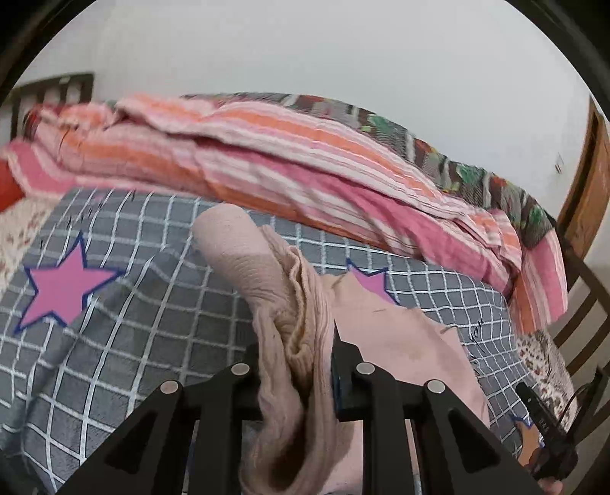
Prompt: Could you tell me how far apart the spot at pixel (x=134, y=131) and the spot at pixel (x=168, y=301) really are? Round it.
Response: 38 cm

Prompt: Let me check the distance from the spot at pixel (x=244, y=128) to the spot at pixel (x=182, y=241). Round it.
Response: 21 cm

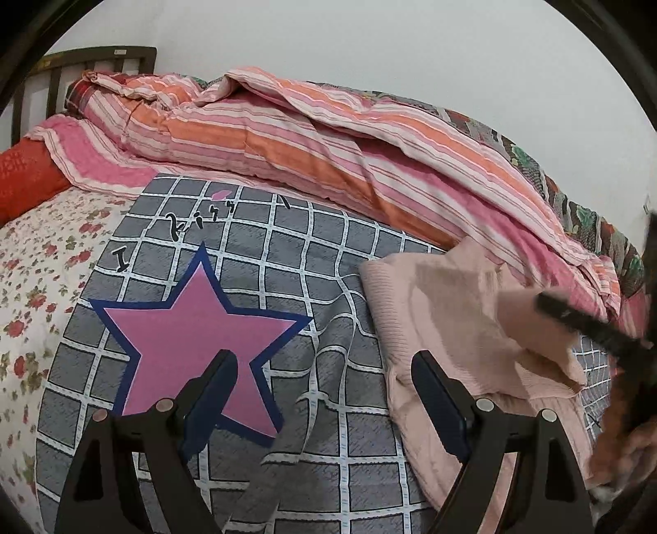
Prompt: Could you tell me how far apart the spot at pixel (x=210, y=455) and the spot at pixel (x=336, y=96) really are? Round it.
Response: 47 cm

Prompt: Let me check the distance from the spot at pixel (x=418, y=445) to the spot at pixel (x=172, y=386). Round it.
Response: 17 cm

